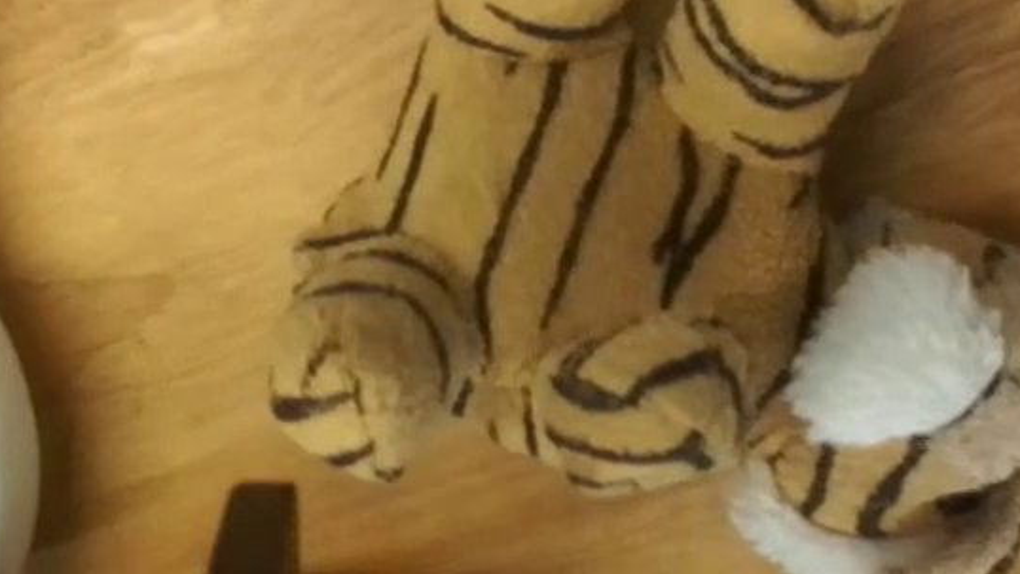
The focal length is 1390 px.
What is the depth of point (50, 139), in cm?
27.6
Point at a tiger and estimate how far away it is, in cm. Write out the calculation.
Location: (564, 256)
Edge pixels: (400, 104), (821, 231)
Apparent span = √((821 - 400)² + (231 - 104)²) = 440 px
Real span ≈ 6.9 cm
Depth = focal length × real span / apparent span = 1390 × 6.9 / 440 = 21.8 cm
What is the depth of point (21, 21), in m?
0.27
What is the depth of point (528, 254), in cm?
20.8
